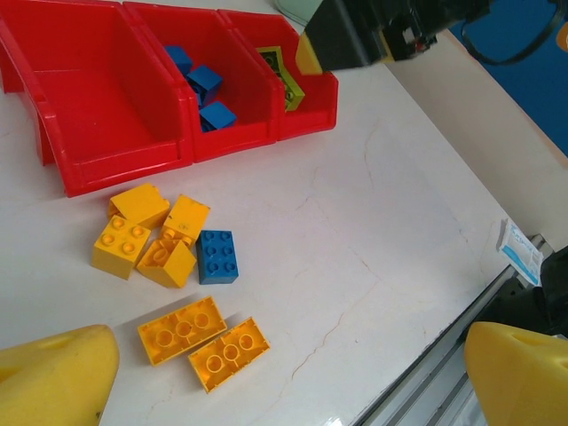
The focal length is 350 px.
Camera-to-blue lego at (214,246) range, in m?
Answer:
0.325 meters
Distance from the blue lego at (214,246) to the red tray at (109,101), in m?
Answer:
0.207 meters
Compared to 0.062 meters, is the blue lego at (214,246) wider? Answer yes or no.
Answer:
No
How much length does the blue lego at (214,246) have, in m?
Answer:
0.049 meters
